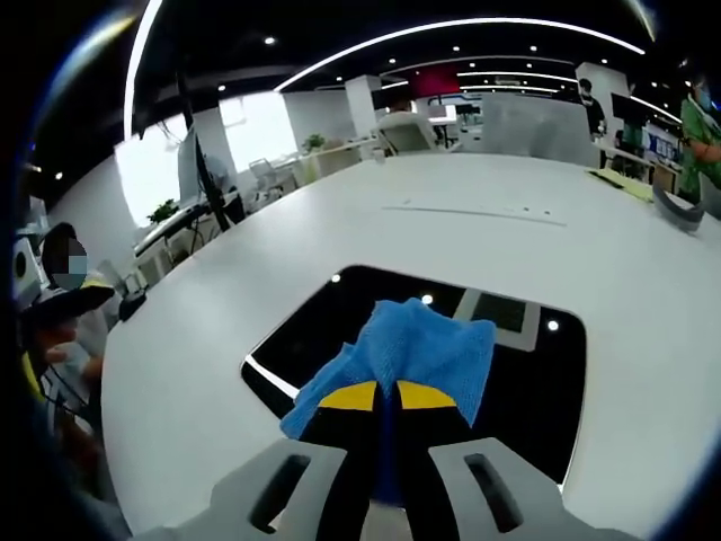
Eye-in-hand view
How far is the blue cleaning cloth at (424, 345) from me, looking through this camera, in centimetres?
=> Its depth is about 12.8 cm.
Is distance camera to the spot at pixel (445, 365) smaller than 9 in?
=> yes
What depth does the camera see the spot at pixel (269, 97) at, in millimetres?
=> About 3684 mm from the camera.
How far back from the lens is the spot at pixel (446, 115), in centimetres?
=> The camera is 220.3 cm from the spot at pixel (446, 115).
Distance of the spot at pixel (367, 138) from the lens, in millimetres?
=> I'd say 3829 mm.
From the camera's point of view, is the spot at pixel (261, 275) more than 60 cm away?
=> no
